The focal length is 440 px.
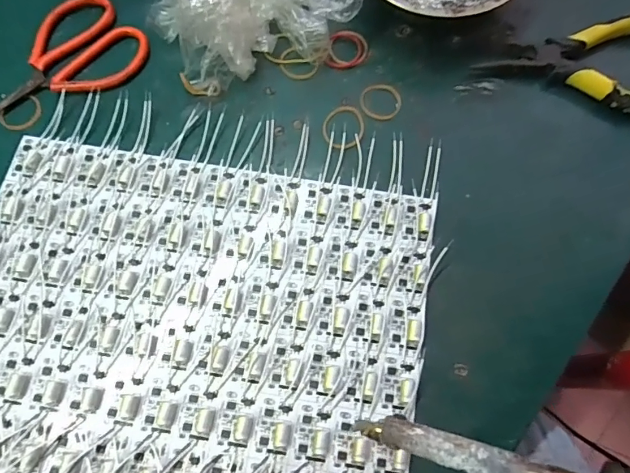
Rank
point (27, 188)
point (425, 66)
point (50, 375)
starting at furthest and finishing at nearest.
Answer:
point (425, 66) > point (27, 188) > point (50, 375)

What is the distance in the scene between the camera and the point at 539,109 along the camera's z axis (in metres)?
0.316

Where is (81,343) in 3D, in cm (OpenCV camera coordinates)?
(-14.0, 6.4, 26.7)

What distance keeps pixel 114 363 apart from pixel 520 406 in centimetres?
24.1

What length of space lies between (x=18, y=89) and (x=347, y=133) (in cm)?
23.5

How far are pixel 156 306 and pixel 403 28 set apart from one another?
0.887 feet

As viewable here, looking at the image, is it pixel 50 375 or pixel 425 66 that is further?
pixel 425 66

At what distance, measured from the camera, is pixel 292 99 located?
321 mm

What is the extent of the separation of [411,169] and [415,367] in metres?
0.130

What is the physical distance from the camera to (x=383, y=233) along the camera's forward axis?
0.944 ft

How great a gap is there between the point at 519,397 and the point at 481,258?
0.087m

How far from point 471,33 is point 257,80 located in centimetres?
16.6

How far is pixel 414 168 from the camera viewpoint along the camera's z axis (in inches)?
11.77

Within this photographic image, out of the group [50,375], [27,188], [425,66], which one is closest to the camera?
[50,375]

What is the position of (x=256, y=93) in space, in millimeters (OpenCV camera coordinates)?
(-42, -104, 322)

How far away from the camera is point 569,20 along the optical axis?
32.9 cm

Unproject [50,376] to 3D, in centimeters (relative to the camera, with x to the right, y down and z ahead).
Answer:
(-15.5, 8.2, 26.2)

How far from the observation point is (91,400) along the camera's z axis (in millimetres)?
253

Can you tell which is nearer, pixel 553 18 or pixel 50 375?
pixel 50 375

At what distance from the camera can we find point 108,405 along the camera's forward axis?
0.840ft

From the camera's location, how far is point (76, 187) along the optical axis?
0.300m

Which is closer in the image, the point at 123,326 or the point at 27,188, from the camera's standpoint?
the point at 123,326

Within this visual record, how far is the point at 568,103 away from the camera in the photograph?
0.315m
